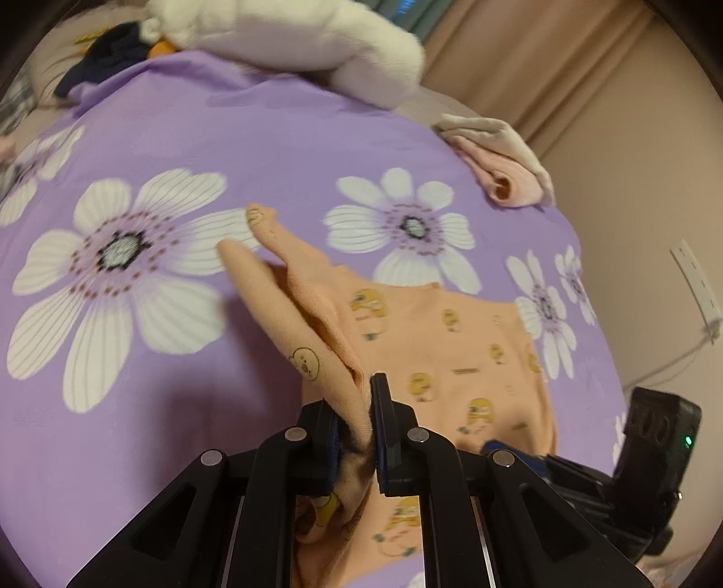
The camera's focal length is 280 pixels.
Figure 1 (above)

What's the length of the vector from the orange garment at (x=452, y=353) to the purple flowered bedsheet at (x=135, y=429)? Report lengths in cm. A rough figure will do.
26
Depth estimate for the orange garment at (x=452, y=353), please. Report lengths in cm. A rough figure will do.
25
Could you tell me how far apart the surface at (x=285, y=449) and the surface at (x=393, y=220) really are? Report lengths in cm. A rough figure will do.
32
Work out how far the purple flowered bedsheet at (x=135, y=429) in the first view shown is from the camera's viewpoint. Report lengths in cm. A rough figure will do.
12
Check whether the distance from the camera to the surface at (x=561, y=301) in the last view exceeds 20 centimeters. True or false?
true
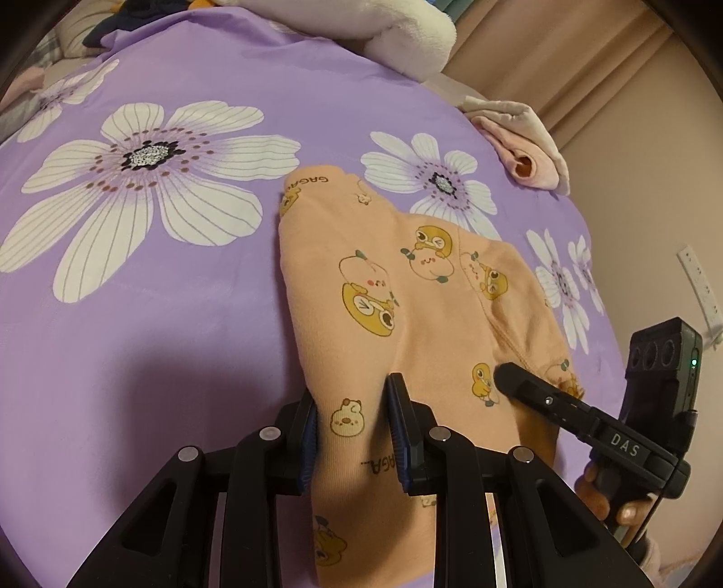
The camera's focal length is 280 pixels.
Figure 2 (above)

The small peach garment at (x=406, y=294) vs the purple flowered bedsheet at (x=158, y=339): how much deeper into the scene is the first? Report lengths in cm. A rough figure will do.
5
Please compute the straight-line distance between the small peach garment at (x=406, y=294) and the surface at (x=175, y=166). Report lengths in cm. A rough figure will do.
19
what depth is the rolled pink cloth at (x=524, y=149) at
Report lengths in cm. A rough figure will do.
41
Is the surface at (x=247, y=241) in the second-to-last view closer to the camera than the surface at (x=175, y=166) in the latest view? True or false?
false
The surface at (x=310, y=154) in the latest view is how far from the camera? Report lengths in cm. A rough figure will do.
23
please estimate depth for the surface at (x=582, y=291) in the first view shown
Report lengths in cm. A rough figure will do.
62
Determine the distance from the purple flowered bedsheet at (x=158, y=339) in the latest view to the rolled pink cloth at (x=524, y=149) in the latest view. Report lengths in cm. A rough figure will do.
61
